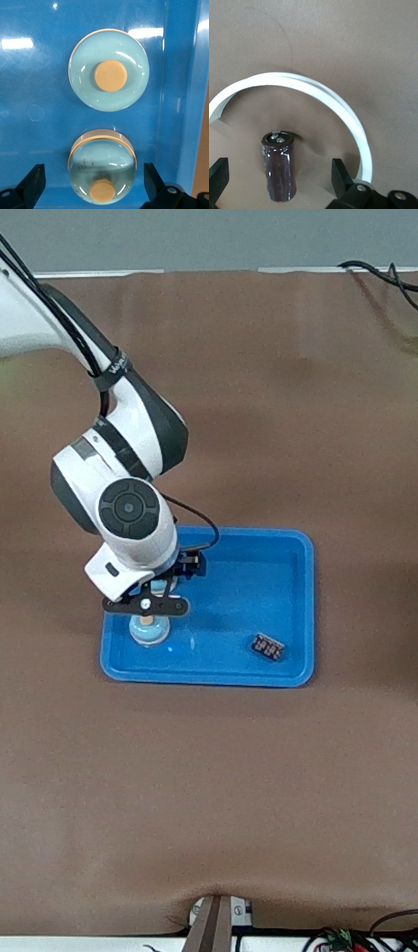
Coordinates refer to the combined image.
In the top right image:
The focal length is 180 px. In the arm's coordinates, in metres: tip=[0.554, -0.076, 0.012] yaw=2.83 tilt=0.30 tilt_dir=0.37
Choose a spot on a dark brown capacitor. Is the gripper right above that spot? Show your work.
Dark brown capacitor: pixel (279, 168)
Spot straight below the gripper: (280, 168)
Error right in the image ≈ 0.001 m
Error up in the image ≈ 0.003 m
Image right, in the arm's axes = (cos(yaw), sin(yaw)) = (cos(2.83), sin(2.83)) = (-0.952, 0.307)
Image up, in the arm's axes = (-sin(yaw), cos(yaw)) = (-0.307, -0.952)
Move = error right × image right + error up × image up = 0.001 × (-0.952, 0.307) + 0.003 × (-0.307, -0.952) = (-0.002, -0.003) m
Target = tip + move = (0.554, -0.076) + (-0.002, -0.003) = (0.552, -0.079) m
Distance to move = √((-0.002)² + (-0.003)²) = 0.004 m
Lined up (within 0.02 m)? 0.004 < 0.02, so yes
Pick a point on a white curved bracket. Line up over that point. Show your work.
White curved bracket: pixel (295, 83)
Spot straight below the gripper: (280, 168)
Error right in the image ≈ 0.017 m
Error up in the image ≈ 0.081 m
Image right, in the arm's axes = (cos(yaw), sin(yaw)) = (cos(2.83), sin(2.83)) = (-0.952, 0.307)
Image up, in the arm's axes = (-sin(yaw), cos(yaw)) = (-0.307, -0.952)
Move = error right × image right + error up × image up = 0.017 × (-0.952, 0.307) + 0.081 × (-0.307, -0.952) = (-0.041, -0.072) m
Target = tip + move = (0.554, -0.076) + (-0.041, -0.072) = (0.513, -0.148) m
Distance to move = √((-0.041)² + (-0.072)²) = 0.083 m
Lined up before the move (within 0.02 m)? 0.083 ≥ 0.02, so no
